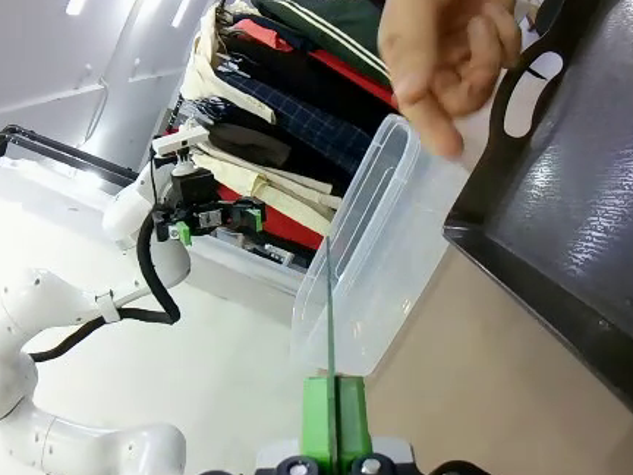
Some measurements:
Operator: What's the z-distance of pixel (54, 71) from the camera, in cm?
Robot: roughly 294.2 centimeters
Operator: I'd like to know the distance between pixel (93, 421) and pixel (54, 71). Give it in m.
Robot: roughly 2.157 meters
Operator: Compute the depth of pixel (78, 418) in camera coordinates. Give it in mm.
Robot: roughly 2031 millimeters
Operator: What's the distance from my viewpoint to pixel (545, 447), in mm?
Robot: roughly 300 millimeters
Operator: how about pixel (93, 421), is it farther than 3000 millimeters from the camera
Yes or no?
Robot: no
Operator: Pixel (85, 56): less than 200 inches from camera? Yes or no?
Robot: yes
